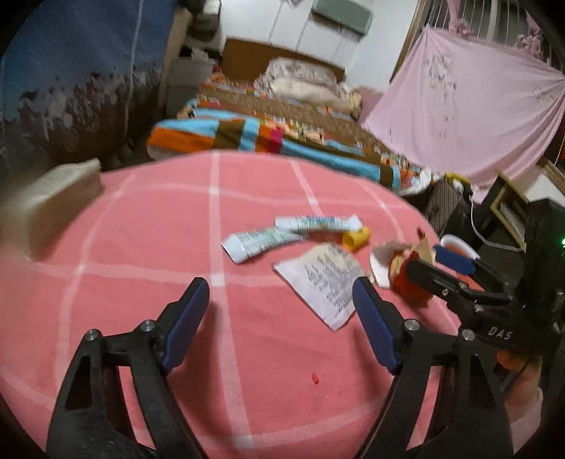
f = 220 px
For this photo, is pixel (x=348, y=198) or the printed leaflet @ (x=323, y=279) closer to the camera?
printed leaflet @ (x=323, y=279)
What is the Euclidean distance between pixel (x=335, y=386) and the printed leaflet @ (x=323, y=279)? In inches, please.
2.9
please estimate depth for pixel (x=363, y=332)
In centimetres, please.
13.0
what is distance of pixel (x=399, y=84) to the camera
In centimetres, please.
132.8
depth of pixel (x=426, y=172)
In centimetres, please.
82.7
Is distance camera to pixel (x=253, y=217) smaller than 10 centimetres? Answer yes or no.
No
